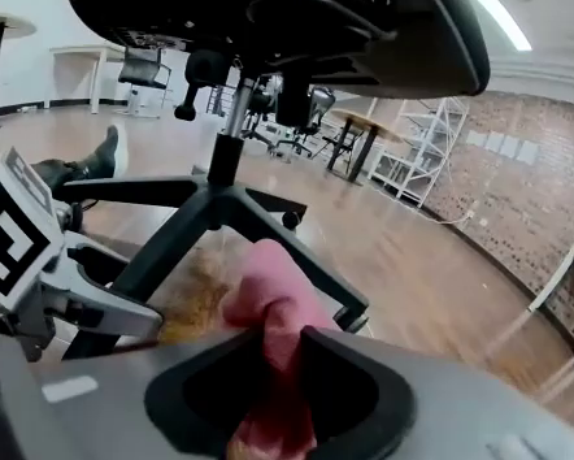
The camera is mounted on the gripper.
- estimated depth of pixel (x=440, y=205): 267.2cm
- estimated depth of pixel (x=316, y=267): 29.9cm
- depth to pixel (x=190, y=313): 28.4cm
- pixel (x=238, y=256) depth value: 44.8cm
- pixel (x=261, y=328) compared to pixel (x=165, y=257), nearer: pixel (x=261, y=328)
